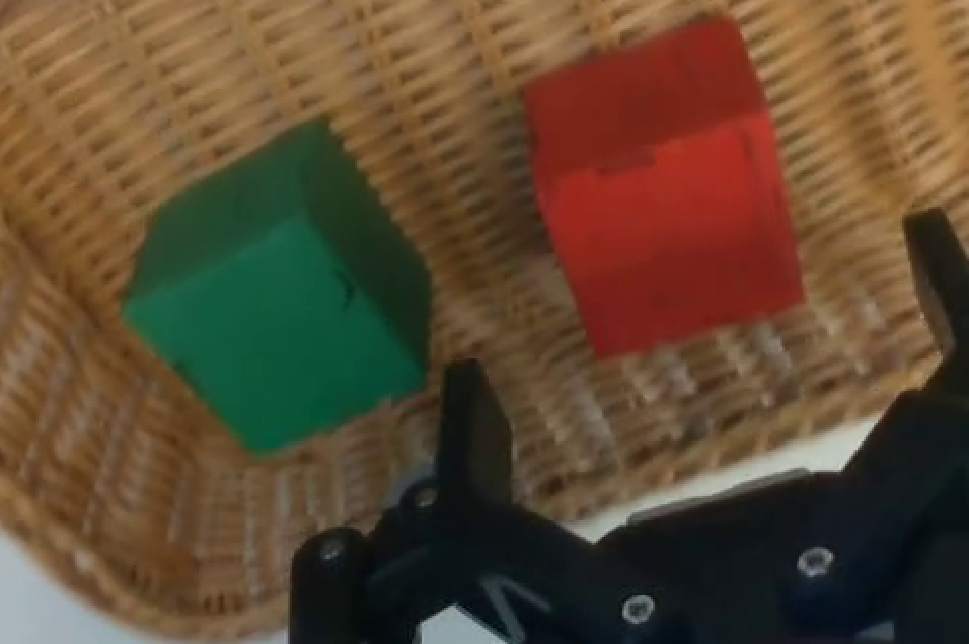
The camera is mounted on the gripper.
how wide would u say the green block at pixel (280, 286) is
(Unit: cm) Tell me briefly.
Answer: 6.4 cm
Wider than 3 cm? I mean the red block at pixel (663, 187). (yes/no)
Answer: yes
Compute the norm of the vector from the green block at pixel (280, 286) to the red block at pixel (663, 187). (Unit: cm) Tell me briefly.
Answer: I'd say 8.4 cm.
